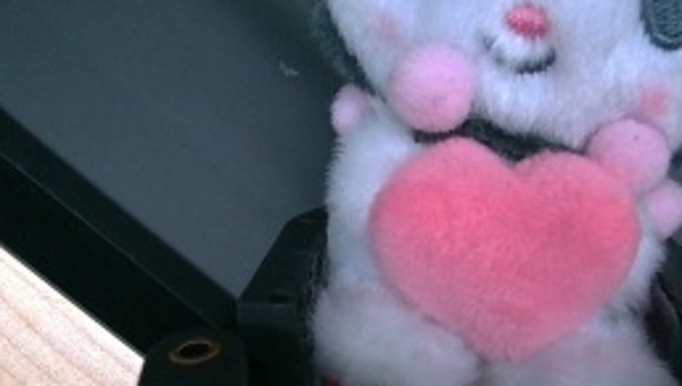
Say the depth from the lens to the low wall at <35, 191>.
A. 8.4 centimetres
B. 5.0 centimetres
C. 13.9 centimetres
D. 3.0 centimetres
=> C. 13.9 centimetres
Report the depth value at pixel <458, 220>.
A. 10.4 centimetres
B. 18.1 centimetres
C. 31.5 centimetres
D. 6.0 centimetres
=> D. 6.0 centimetres
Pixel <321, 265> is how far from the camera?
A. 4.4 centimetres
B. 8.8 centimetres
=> B. 8.8 centimetres
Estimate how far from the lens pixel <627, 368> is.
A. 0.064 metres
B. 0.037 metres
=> A. 0.064 metres
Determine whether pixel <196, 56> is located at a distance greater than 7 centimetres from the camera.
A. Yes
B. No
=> A. Yes
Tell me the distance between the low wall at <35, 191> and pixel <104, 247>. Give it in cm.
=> 1.9 centimetres
